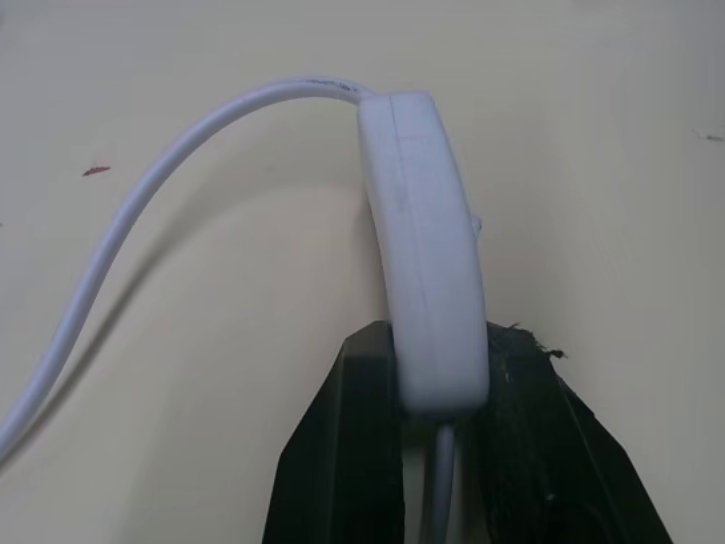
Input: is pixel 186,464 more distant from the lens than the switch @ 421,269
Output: yes
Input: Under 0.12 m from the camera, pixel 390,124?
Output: yes
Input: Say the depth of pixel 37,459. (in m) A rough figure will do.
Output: 0.10 m
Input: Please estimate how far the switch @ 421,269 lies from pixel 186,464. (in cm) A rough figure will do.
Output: 6 cm
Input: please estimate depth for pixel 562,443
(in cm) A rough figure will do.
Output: 6 cm
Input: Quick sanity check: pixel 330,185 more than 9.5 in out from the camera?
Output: no
